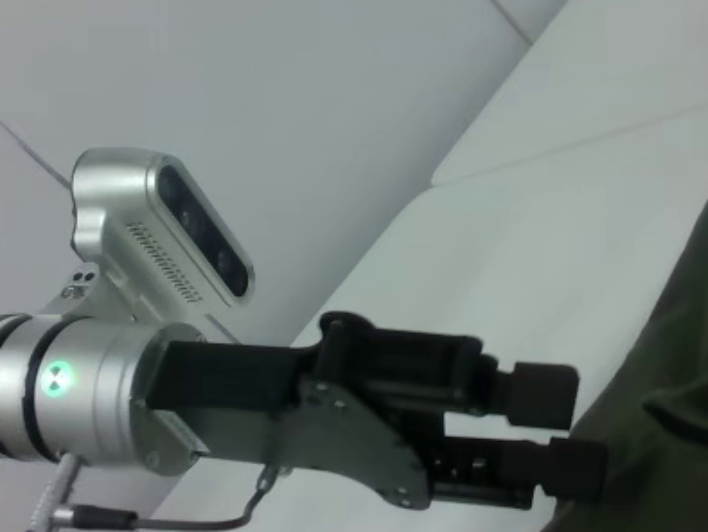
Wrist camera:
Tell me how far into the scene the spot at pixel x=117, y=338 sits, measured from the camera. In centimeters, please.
43.1 cm
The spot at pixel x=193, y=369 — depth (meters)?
0.415 m
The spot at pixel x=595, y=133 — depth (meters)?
0.742 m
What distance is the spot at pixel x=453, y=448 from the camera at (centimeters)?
41.6 cm
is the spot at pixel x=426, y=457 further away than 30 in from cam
no
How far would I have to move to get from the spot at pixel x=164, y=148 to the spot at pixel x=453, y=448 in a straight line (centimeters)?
59.6 cm
